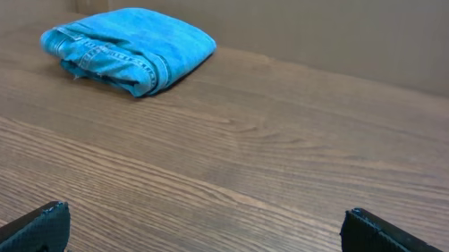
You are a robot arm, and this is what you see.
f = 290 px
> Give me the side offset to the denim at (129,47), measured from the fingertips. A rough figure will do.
left 0.12 metres
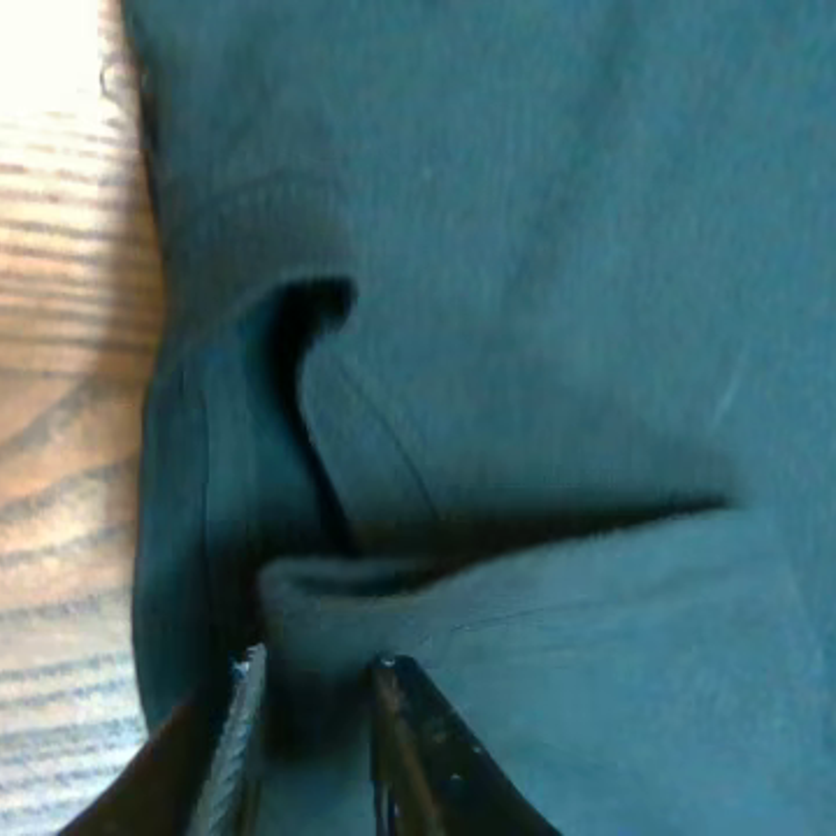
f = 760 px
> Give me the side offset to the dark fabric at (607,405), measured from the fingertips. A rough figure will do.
right 0.06 metres
